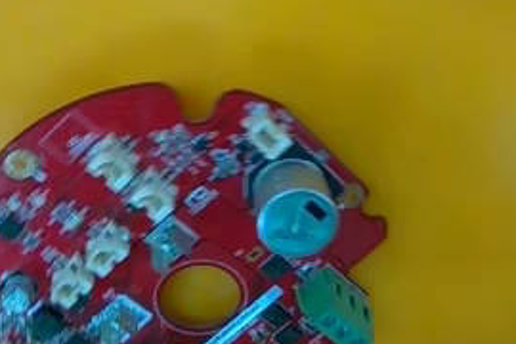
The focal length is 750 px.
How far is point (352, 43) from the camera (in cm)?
16.1
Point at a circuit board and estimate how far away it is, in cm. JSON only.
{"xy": [77, 237], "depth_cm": 15.9}
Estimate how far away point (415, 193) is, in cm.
17.5
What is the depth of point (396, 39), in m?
0.16
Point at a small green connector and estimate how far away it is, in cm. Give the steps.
Pixel: (329, 301)
Endpoints: (304, 281), (374, 337)
Size in the image = sqrt((374 - 304)^2 + (337 - 281)^2) = 90 px
Physical size: about 2.0 cm
Depth = focal length * physical size / size in the image = 750 * 2.0 / 90 = 16.7 cm
